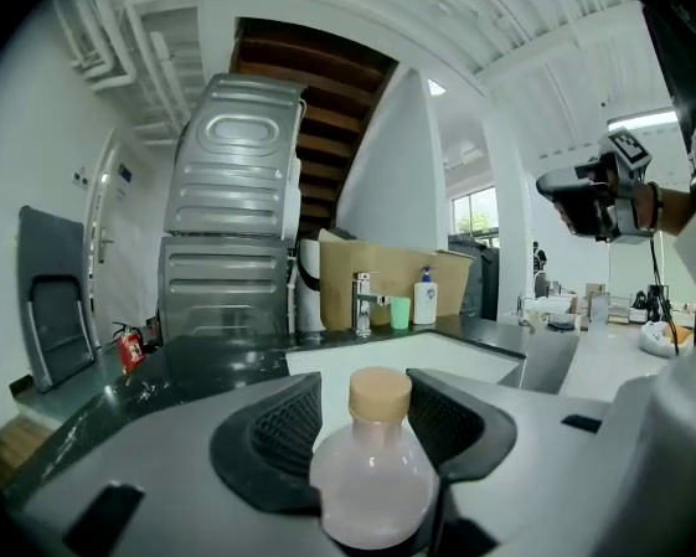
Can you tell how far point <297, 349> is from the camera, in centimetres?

41.1 centimetres

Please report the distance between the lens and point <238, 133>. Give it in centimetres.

61.7 centimetres

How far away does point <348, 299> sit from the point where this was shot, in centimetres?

67.1 centimetres

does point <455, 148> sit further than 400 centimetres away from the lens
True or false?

False

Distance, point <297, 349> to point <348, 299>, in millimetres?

298 millimetres

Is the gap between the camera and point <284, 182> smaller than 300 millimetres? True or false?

False

